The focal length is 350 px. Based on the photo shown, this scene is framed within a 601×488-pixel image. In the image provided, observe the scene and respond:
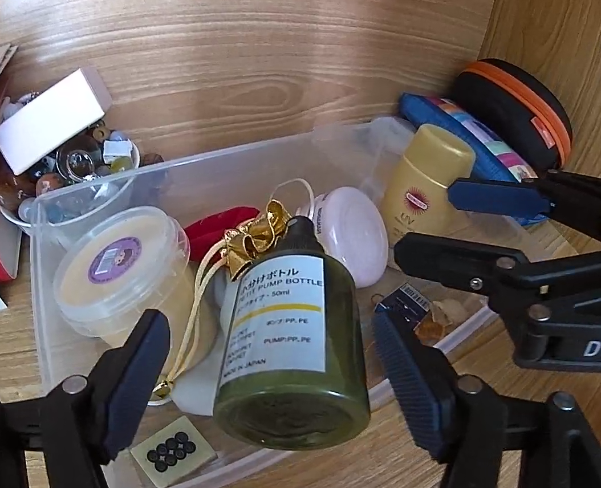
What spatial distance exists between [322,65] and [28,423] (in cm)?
33.1

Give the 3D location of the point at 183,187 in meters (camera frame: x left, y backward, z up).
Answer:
(0.069, -0.199, 0.034)

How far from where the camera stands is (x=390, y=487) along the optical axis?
0.149 metres

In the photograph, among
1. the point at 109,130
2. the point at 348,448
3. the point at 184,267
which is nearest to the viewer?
the point at 184,267

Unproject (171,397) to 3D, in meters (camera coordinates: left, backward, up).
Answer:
(0.063, -0.156, -0.078)

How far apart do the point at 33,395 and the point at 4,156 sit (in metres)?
0.143

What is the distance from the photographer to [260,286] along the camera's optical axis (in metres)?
0.099

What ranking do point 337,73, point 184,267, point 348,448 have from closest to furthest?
1. point 184,267
2. point 348,448
3. point 337,73

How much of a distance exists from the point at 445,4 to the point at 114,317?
41.0cm

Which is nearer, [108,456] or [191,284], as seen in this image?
[108,456]

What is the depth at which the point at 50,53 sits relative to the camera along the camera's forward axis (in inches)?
6.94

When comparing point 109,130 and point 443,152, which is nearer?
point 443,152

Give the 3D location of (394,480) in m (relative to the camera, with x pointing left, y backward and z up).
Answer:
(-0.052, -0.151, -0.126)

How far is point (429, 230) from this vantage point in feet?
0.704

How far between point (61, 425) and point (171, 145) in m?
0.265

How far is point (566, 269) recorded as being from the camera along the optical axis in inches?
3.73

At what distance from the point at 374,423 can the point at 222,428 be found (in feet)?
0.399

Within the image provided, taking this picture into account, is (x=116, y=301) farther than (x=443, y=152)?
No

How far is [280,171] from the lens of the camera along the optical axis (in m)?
0.231

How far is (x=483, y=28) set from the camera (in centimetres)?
33.5

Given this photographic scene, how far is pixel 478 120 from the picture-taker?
0.331 m

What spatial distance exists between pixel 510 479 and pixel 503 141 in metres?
0.304

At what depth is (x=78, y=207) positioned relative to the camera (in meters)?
0.167
